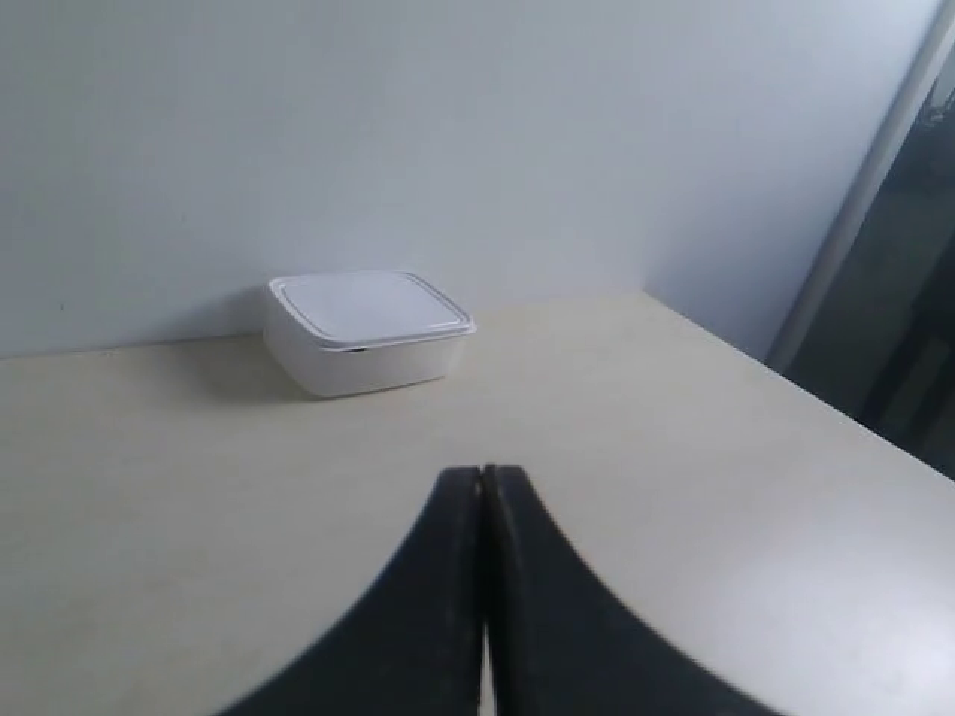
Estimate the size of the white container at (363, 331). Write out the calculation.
Real size ≈ 20.3 cm
Opposite edges: (264, 339), (473, 325)
Size in pixels = sqrt((473 - 264)^2 + (339 - 325)^2) = 209 px
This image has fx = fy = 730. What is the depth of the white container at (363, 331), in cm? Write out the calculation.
Distance from the camera = focal length * real size / size in pixels = 730 * 20.3 / 209 = 70.9 cm
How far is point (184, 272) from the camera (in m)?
0.66
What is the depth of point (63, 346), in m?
0.64
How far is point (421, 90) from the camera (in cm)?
70.7
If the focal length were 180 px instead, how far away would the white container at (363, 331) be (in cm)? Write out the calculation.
Distance from the camera = focal length * real size / size in pixels = 180 * 20.3 / 209 = 17.5 cm
